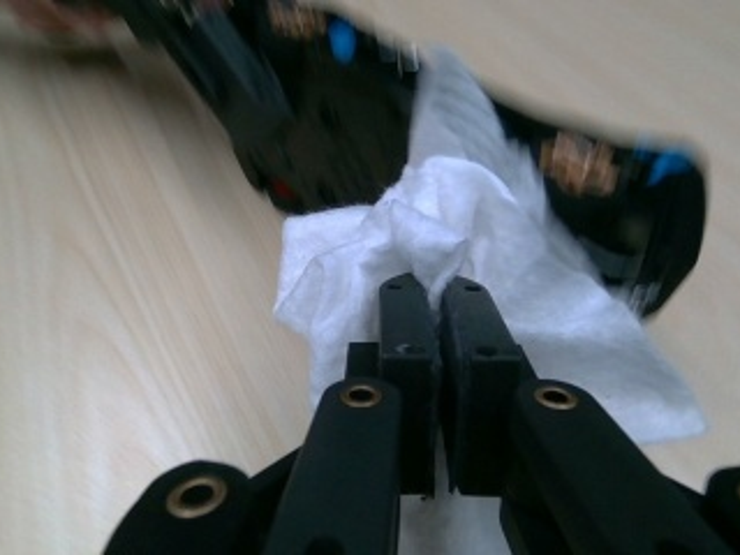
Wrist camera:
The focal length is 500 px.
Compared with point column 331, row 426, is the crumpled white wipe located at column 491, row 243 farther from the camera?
Yes.
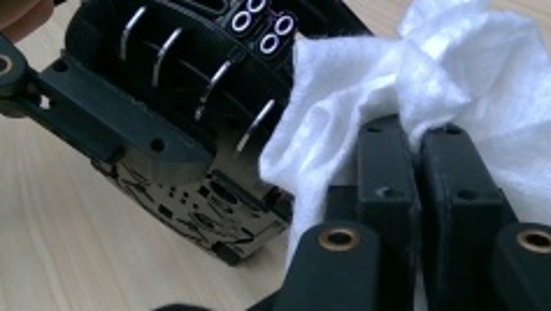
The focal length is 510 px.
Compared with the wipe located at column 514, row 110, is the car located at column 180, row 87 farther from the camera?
Yes.
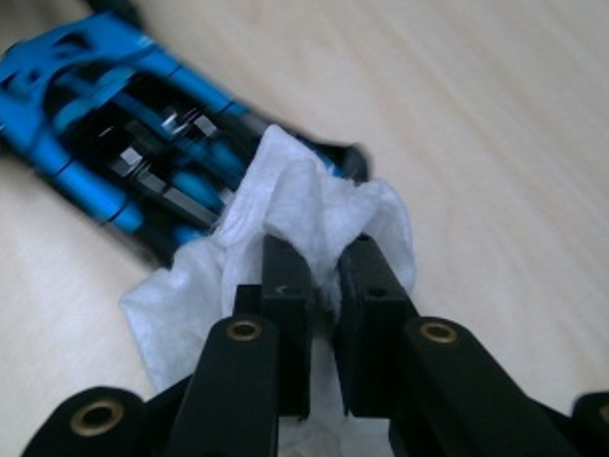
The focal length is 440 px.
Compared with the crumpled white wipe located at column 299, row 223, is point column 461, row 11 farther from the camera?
Yes.
